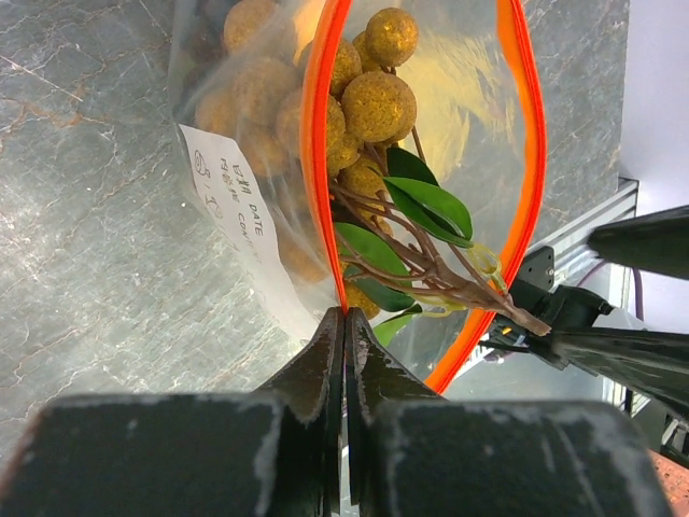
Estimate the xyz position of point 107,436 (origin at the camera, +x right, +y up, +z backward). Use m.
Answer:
(-0.019, -0.014, -0.032)

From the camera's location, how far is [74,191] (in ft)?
0.924

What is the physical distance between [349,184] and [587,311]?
13.72 inches

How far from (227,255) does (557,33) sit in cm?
43.4

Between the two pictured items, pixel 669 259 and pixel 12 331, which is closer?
pixel 669 259

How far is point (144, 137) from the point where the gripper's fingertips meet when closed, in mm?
228

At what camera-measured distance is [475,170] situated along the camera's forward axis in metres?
0.468

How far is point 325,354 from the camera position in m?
0.096

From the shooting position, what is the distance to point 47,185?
27.3cm

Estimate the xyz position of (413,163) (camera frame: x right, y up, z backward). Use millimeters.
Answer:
(28, 42, -188)

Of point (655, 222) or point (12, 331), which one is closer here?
point (655, 222)

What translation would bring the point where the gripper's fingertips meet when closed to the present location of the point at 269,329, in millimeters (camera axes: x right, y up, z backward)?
(-74, -48, -246)

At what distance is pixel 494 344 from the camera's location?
1.694ft

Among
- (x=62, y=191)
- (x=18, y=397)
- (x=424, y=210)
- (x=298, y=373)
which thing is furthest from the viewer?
(x=18, y=397)

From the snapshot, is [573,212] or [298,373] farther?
[573,212]

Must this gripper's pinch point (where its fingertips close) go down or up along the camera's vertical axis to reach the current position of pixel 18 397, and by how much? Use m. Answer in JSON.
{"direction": "down", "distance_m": 0.083}

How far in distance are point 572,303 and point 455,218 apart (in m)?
0.350

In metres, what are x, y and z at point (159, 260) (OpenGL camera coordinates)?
(-0.148, -0.002, -0.324)

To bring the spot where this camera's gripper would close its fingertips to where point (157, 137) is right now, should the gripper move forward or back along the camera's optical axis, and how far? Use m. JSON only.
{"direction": "forward", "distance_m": 0.148}

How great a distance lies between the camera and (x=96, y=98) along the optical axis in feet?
0.892

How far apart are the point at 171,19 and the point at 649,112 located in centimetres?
61.0

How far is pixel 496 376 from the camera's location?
0.618 meters

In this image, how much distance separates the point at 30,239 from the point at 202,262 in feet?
0.376

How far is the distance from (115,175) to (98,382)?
0.542 feet

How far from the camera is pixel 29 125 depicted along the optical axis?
0.850 ft

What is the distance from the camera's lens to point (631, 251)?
130 millimetres

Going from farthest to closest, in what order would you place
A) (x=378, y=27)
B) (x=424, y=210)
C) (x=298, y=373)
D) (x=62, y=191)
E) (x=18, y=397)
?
(x=18, y=397) > (x=62, y=191) > (x=378, y=27) > (x=424, y=210) > (x=298, y=373)
